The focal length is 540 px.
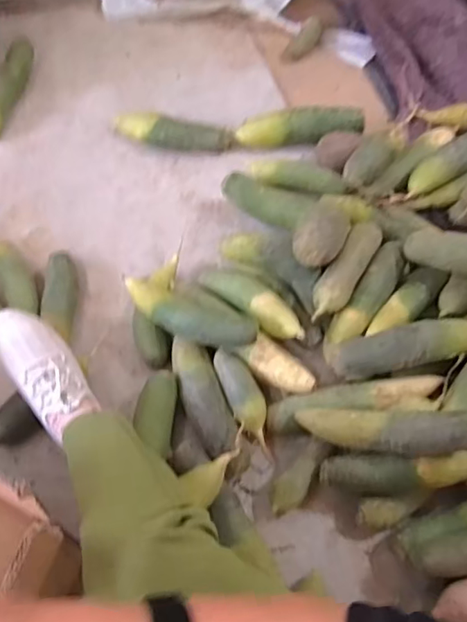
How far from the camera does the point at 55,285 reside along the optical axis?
87.1 centimetres

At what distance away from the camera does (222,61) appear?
1.26 m

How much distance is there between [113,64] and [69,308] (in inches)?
25.09

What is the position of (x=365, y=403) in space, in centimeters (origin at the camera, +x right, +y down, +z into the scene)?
(18.8, 13.5, 78.7)

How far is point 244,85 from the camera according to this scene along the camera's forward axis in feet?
4.06

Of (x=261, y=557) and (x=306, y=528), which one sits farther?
(x=306, y=528)

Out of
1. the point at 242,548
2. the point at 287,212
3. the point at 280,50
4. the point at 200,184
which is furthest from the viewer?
the point at 280,50

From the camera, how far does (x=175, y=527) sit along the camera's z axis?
381 mm

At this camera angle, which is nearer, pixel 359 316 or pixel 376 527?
pixel 376 527

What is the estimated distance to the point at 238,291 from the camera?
2.846 feet

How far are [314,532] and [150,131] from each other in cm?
78.2

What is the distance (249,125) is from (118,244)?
0.35m

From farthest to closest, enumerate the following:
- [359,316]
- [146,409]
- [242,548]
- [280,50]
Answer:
[280,50] > [359,316] > [146,409] > [242,548]

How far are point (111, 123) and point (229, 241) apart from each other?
0.41 metres

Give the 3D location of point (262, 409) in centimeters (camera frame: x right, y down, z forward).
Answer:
(4.2, 14.3, 77.3)

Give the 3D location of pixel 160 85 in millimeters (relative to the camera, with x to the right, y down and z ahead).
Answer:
(-161, -476, 1221)

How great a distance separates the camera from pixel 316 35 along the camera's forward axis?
4.276 ft

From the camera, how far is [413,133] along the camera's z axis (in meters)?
1.15

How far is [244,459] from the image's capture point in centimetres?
73.4

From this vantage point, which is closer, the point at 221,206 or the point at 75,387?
the point at 75,387

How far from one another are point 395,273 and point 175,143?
0.49 meters

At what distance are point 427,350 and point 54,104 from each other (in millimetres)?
876

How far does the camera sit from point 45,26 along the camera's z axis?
1254 millimetres
